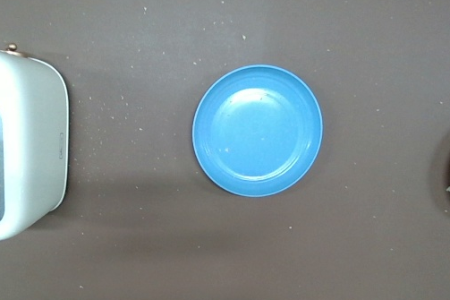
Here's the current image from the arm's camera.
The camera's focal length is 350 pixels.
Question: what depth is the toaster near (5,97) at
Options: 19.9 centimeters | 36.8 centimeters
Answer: 36.8 centimeters

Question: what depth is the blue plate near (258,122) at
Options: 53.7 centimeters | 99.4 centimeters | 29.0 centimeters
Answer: 53.7 centimeters

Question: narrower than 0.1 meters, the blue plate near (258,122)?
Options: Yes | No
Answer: No

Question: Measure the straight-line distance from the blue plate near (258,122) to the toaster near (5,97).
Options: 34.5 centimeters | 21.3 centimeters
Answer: 34.5 centimeters

